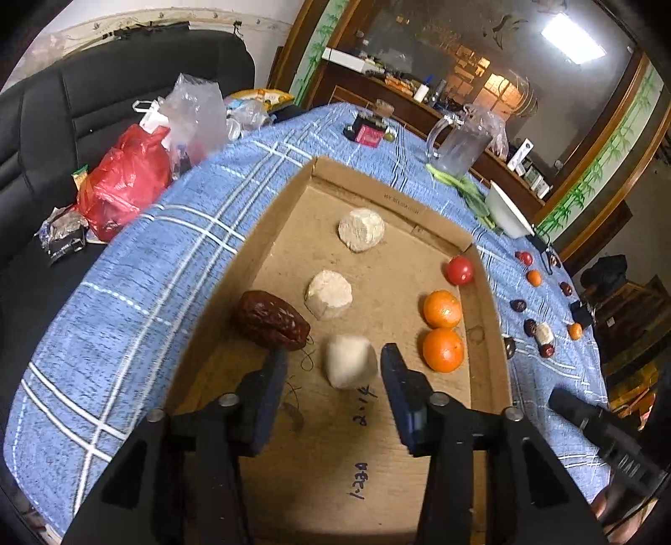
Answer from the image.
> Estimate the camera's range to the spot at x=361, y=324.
0.178 m
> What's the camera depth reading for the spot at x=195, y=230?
0.162 m
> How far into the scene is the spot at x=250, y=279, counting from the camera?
0.159 m
